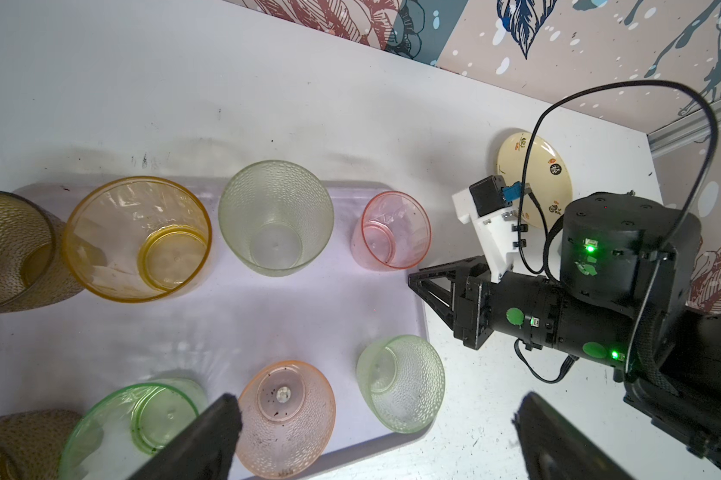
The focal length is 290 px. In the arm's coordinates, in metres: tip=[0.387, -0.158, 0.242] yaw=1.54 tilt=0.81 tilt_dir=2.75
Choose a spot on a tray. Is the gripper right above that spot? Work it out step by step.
Tray: at (56, 356)
Where the gripper would land: (297, 355)
Offset right in the image ≈ -0.191 m
Offset up in the image ≈ 0.005 m
Image right, in the arm's axes = (cos(yaw), sin(yaw)) = (cos(1.54), sin(1.54)) = (0.031, 1.000)
Image up, in the arm's axes = (-sin(yaw), cos(yaw)) = (-1.000, 0.031)
Move = offset right · image right + offset up · image up = -0.191 · (0.031, 1.000) + 0.005 · (-1.000, 0.031) = (-0.011, -0.191) m
Goal = tip + move = (0.387, -0.158) + (-0.011, -0.191) = (0.376, -0.349) m
Length of the move = √((-0.011)² + (-0.191)²) = 0.191 m
Lined up (within 0.02 m)? 0.191 ≥ 0.02, so no
